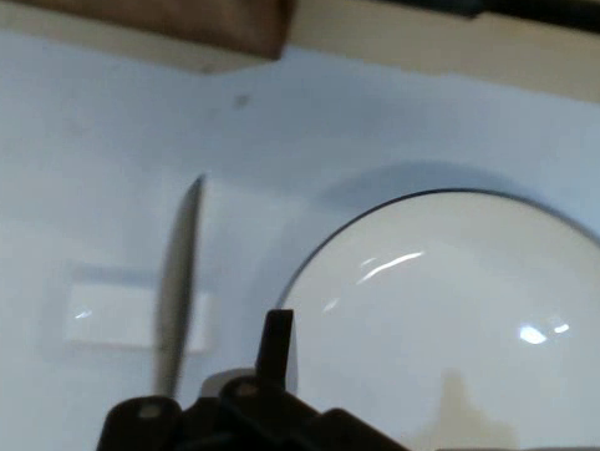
### If you measured straight from the silver metal knife @ x=178, y=285 to pixel x=295, y=82 with a ruler, what would you get? Answer in centimeters. Use a full sentence.
The distance of the silver metal knife @ x=178, y=285 from pixel x=295, y=82 is about 12.6 centimeters.

### What's the camera's distance to the round white black-rimmed plate @ x=471, y=299? Answer in centimeters. Use a full sentence.
The distance between the lens and the round white black-rimmed plate @ x=471, y=299 is 36.8 centimeters.

### Now find how far the round white black-rimmed plate @ x=471, y=299 is from pixel x=207, y=72. Answer in centimeters. Use a full sentence.
The direct distance between pixel x=207, y=72 and the round white black-rimmed plate @ x=471, y=299 works out to 18.9 centimeters.

### How far from the camera would you say the silver metal knife @ x=178, y=285 is? Answer in centimeters. Use a full sentence.
The camera's distance to the silver metal knife @ x=178, y=285 comes out to 39.2 centimeters.

### Distance from pixel x=167, y=16 to pixel x=365, y=3? Answer in centimeters. Use a full sentence.
The distance of pixel x=365, y=3 from pixel x=167, y=16 is about 10.8 centimeters.

### Checking: how far is pixel x=295, y=82 from my camera right now? Answer in centimeters. Use a full sentence.
The camera is separated from pixel x=295, y=82 by 40.9 centimeters.

### From where the camera sits, does pixel x=441, y=404 lie nearer than pixel x=207, y=72? (yes/no)
Yes.

### Let me know the depth of pixel x=365, y=3. Answer in centimeters. Use a full sentence.
The camera is separated from pixel x=365, y=3 by 41.1 centimeters.

